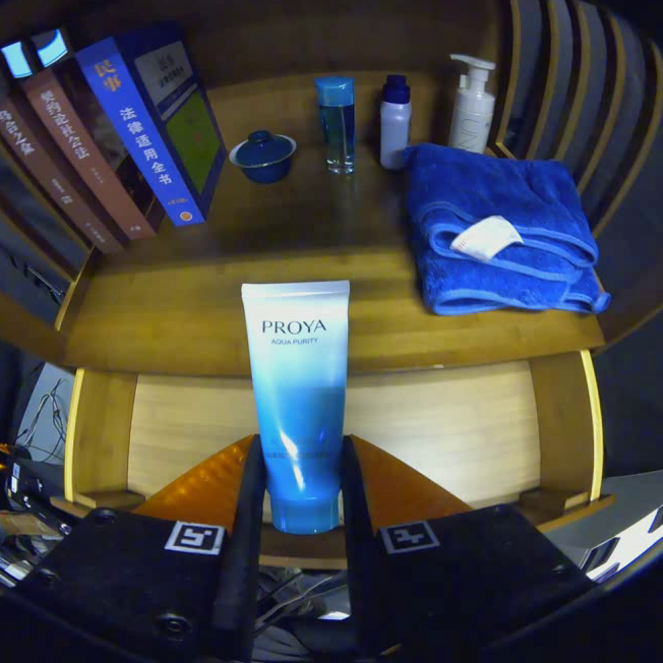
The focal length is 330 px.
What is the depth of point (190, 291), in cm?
30.2
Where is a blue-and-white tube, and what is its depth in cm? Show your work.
Position in the image: (298, 388)
Edge pixels: (255, 410), (344, 406)
Span in the image = √((344 − 255)² + (410 − 406)²) = 89 px
True span ≈ 3.3 cm
Distance = focal length × true span / span in the image = 330 × 3.3 / 89 = 12.2 cm
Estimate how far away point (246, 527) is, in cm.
7.3
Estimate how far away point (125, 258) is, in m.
0.34
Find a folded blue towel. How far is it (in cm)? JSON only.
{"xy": [501, 226], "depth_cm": 20.7}
